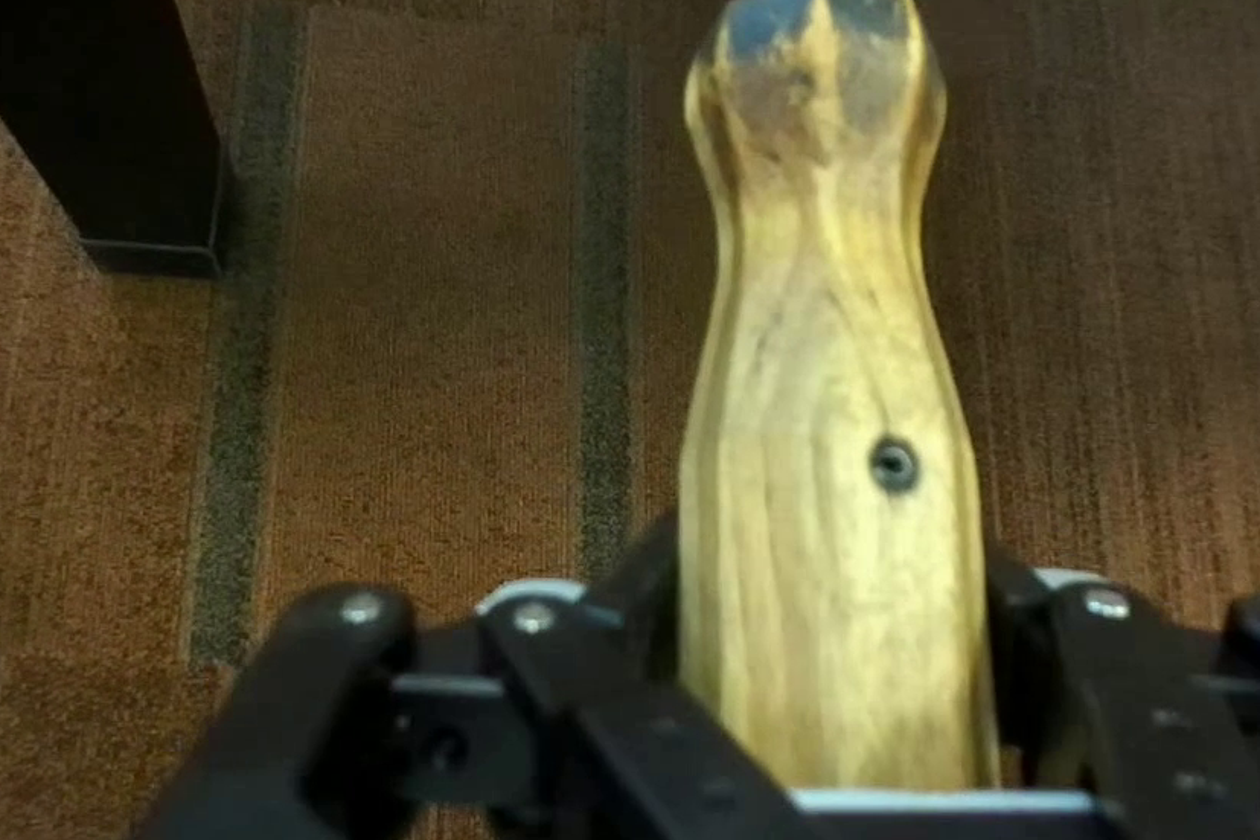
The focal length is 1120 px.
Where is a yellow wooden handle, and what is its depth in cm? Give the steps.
Location: (817, 529)
Endpoints: (692, 397), (952, 377)
Size in the image = sqrt((952 - 692)**2 + (397 - 377)**2) = 261 px
Actual size ~ 3.2 cm
Depth = focal length * actual size / size in the image = 1120 * 3.2 / 261 = 13.7 cm
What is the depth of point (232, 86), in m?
1.055
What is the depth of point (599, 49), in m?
1.130
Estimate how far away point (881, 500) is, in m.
0.131
